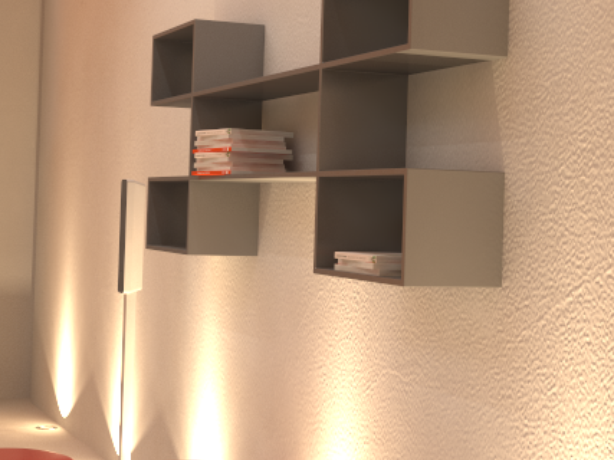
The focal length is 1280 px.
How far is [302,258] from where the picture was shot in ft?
13.1

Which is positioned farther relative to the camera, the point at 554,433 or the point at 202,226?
the point at 202,226

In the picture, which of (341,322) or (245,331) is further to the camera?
(245,331)

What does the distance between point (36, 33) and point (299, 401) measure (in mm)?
4532

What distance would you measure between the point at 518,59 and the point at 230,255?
164cm

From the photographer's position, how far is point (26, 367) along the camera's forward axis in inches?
309

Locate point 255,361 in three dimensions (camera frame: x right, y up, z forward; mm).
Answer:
(-177, -444, 4337)

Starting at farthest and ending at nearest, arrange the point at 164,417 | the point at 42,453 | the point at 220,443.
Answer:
the point at 164,417, the point at 220,443, the point at 42,453

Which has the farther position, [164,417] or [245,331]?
[164,417]

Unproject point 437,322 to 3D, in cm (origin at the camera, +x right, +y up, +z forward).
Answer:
(32, -23, 322)

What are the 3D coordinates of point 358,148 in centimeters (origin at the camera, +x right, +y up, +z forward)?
(13, 21, 333)

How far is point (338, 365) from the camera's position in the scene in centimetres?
374

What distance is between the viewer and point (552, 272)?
2.78 m

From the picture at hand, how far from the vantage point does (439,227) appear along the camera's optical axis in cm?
288

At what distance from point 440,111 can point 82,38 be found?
3.88m

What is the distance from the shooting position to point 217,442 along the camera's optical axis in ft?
15.3

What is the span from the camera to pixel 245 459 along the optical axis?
4402mm

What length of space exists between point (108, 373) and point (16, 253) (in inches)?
79.6

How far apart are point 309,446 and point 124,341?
1.33m

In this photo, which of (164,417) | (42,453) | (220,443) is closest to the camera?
(42,453)

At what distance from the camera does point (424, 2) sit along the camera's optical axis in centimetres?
286

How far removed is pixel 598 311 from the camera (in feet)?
8.63

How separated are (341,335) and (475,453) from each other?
77cm
